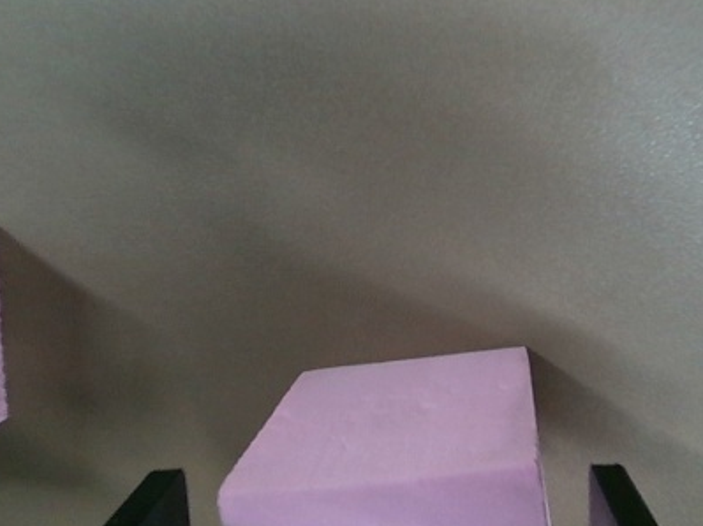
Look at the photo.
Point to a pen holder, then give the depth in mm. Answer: I can't tell, because I don't see any pen holder.
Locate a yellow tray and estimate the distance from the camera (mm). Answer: I don't see the yellow tray anywhere in the frame.
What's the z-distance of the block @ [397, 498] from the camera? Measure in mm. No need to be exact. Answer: Around 122 millimeters.
